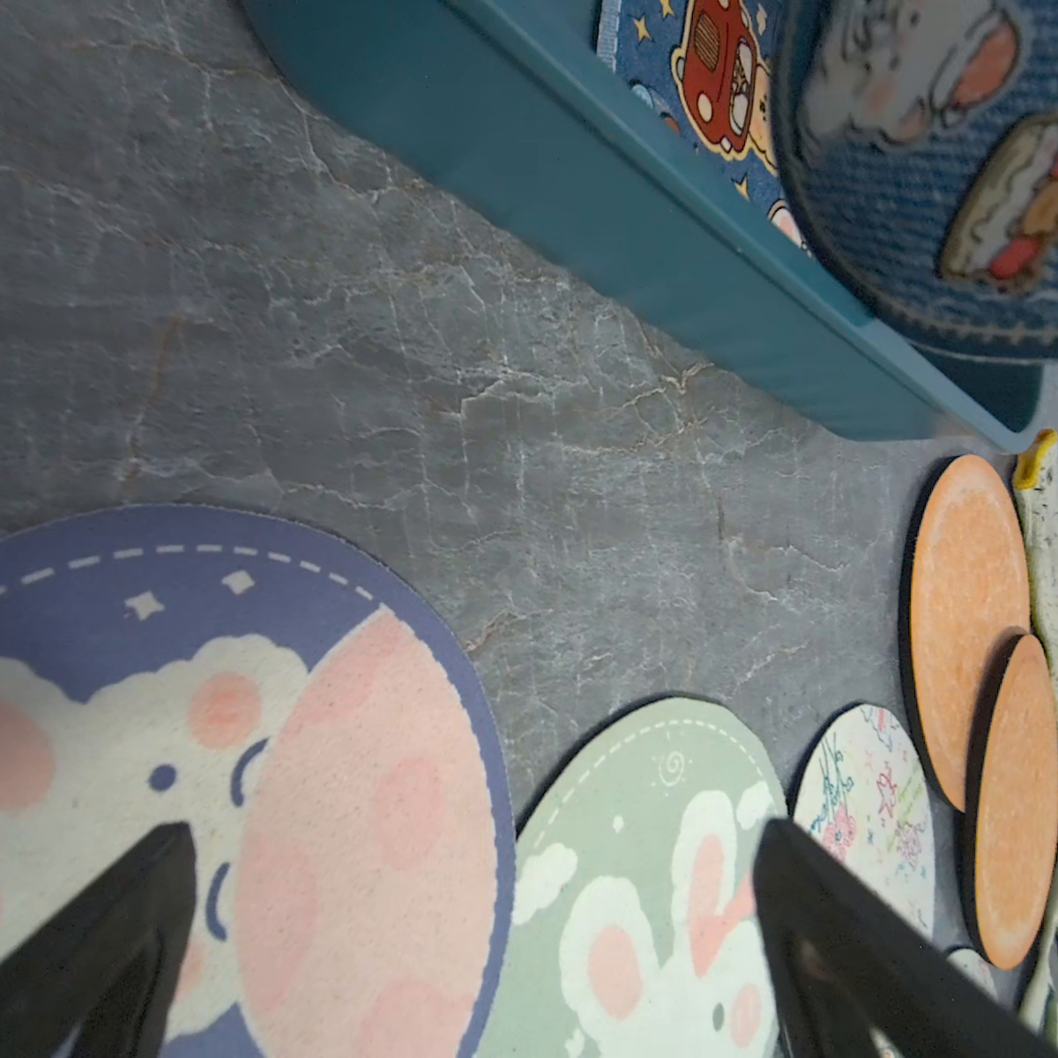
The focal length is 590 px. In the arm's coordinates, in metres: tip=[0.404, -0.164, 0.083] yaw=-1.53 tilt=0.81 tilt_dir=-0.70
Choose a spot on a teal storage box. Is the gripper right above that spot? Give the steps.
Teal storage box: pixel (479, 85)
Where the gripper would land: (314, 763)
Offset right in the image ≈ 0.012 m
Offset up in the image ≈ 0.135 m
Image right, in the arm's axes = (cos(yaw), sin(yaw)) = (cos(-1.53), sin(-1.53)) = (0.041, -0.999)
Image up, in the arm's axes = (-sin(yaw), cos(yaw)) = (0.999, 0.041)
Move = offset right · image right + offset up · image up = 0.012 · (0.041, -0.999) + 0.135 · (0.999, 0.041) = (0.135, -0.006) m
Goal = tip + move = (0.404, -0.164) + (0.135, -0.006) = (0.539, -0.170) m
Distance to move = √(0.135² + (-0.006)²) = 0.135 m
Lined up (within 0.02 m)? 0.135 ≥ 0.02, so no
